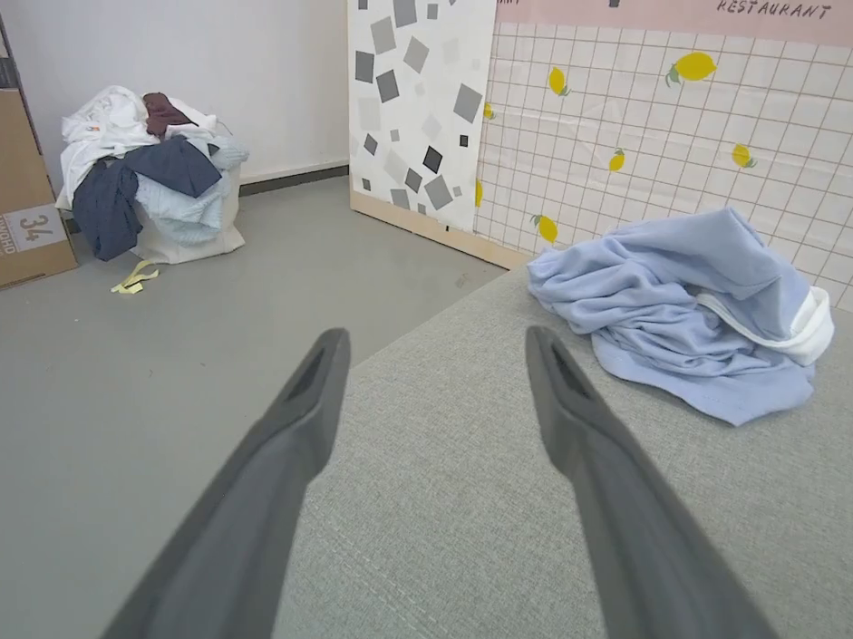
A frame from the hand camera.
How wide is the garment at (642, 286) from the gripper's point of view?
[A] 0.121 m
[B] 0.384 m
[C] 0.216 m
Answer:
[A]
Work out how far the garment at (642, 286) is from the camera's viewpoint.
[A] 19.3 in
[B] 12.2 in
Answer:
[B]
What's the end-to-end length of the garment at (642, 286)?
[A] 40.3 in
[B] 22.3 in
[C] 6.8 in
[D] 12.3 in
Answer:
[C]
